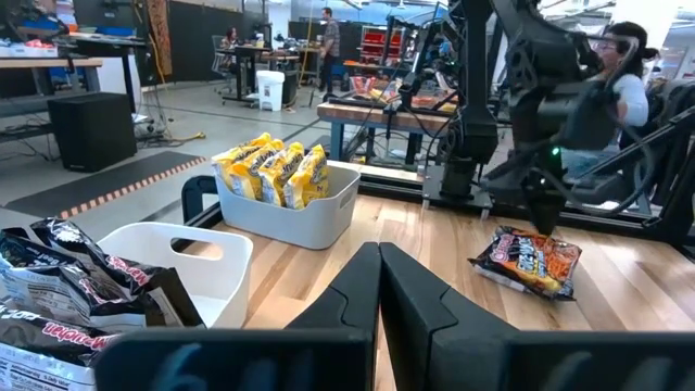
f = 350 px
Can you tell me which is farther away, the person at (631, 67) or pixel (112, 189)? pixel (112, 189)
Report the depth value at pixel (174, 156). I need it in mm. 3489 mm
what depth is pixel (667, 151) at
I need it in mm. 573 mm
